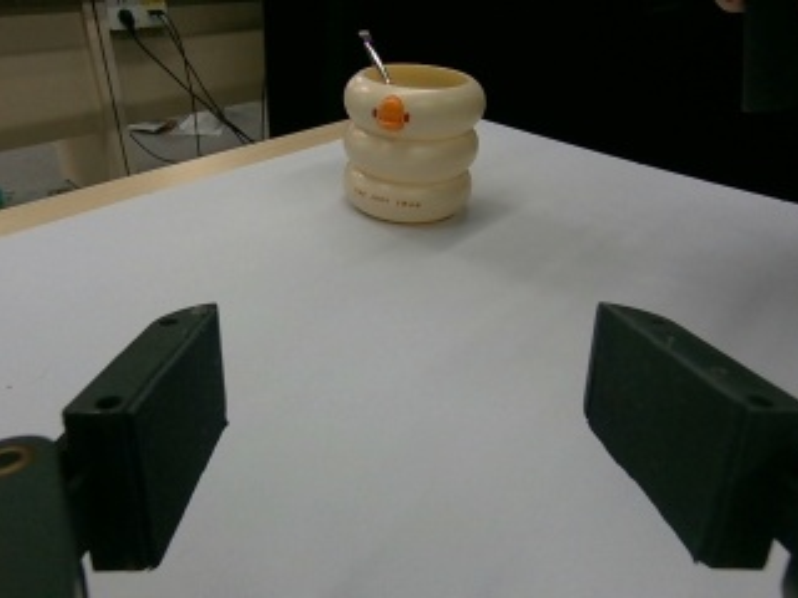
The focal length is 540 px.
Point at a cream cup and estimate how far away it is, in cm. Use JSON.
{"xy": [412, 145], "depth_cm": 37.5}
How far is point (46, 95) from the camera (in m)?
1.52
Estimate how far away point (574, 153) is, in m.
0.57
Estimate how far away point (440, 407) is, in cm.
26.2
